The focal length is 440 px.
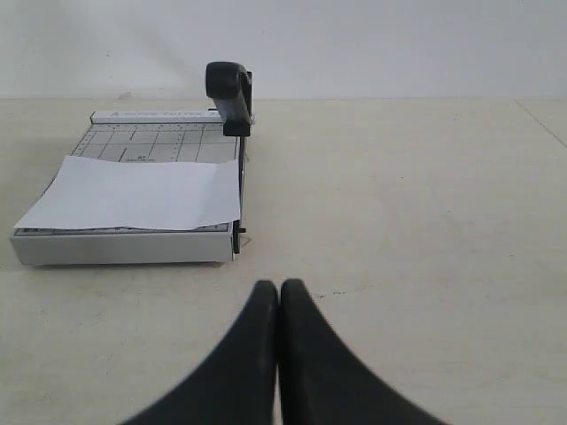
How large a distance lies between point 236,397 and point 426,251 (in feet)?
1.187

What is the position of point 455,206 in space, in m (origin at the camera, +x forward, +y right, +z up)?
(0.452, 0.181, -0.019)

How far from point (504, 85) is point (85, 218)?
1.990 ft

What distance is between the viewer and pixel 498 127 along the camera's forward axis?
1.953ft

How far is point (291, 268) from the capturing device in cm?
38.1

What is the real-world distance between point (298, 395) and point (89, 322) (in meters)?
0.311

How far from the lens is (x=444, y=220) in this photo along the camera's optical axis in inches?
17.07

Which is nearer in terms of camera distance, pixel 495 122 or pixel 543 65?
pixel 495 122

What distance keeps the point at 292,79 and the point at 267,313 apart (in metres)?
0.594

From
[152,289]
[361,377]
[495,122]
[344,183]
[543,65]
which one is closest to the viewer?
[361,377]

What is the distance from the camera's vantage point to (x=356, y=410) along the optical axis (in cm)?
6.3

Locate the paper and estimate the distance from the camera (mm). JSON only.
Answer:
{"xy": [133, 195], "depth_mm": 402}

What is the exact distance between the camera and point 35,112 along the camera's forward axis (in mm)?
629

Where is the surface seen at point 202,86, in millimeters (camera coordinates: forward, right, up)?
(666, -116, 154)

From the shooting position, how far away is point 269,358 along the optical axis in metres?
0.081

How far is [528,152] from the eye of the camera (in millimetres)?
540

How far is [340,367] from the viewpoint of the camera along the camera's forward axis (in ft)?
0.249

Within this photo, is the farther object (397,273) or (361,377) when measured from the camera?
(397,273)
